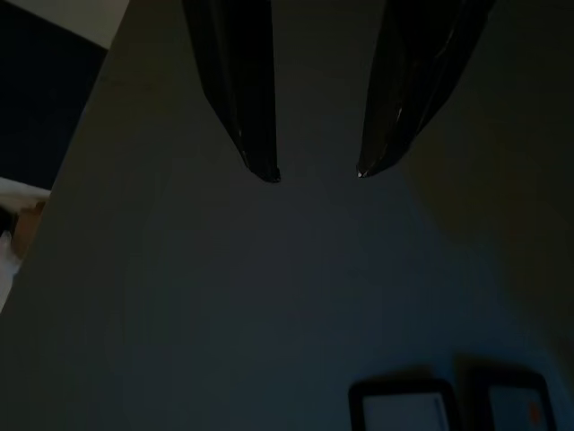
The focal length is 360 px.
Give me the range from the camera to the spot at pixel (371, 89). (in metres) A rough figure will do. 0.09m
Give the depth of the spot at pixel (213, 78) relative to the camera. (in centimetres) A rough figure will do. 7cm
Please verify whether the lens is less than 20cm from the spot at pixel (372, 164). yes
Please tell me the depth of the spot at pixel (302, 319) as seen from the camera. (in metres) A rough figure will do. 0.23m
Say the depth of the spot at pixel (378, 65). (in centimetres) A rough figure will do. 9cm
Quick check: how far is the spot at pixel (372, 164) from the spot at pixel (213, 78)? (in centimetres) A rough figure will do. 5cm
